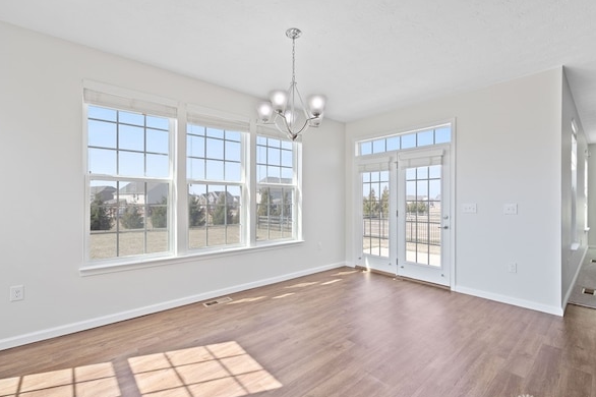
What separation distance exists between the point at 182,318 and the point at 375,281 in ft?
9.46

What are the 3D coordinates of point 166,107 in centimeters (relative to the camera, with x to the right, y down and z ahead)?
(-154, -106, 338)

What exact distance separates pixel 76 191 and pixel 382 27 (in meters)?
3.26

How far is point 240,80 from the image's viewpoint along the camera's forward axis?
12.0ft

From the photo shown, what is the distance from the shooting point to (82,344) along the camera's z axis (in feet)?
8.29

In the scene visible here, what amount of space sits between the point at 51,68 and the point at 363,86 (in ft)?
11.1

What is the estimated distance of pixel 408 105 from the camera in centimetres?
457

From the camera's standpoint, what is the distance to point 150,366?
2.18 metres

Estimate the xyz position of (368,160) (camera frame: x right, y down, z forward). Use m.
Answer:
(1.29, -0.69, 5.24)

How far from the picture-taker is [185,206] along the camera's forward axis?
139 inches

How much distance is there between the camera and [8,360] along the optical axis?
7.42 feet

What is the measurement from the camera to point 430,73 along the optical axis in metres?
3.46

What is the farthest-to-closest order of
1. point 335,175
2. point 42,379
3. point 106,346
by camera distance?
point 335,175 > point 106,346 > point 42,379

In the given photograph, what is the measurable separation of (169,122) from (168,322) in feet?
7.48

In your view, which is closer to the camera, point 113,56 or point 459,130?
point 113,56

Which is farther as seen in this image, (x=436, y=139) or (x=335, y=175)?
(x=335, y=175)

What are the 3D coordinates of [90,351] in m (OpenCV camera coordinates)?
(-1.77, 1.30, 2.41)

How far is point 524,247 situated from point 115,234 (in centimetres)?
474

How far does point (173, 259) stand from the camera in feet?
11.1

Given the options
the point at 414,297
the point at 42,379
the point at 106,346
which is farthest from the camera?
the point at 414,297

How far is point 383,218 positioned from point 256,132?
8.60 feet

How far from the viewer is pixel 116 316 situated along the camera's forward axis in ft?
9.81

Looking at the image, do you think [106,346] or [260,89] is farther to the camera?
[260,89]
